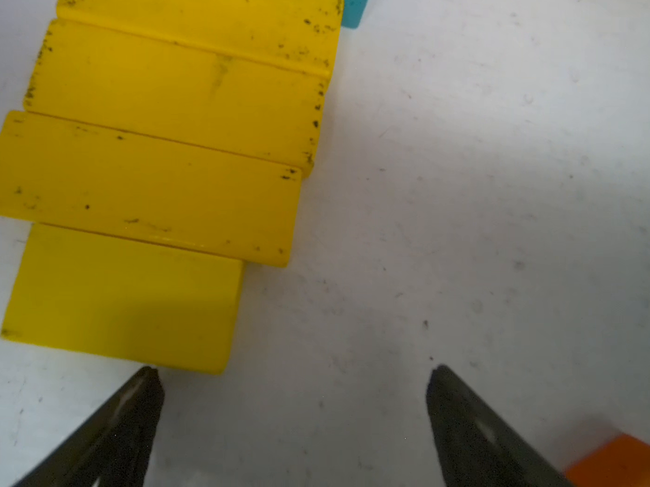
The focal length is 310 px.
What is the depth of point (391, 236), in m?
0.112
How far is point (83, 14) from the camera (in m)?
0.098
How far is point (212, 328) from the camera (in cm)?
8.8
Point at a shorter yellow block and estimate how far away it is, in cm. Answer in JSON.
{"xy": [121, 298], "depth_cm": 8.7}
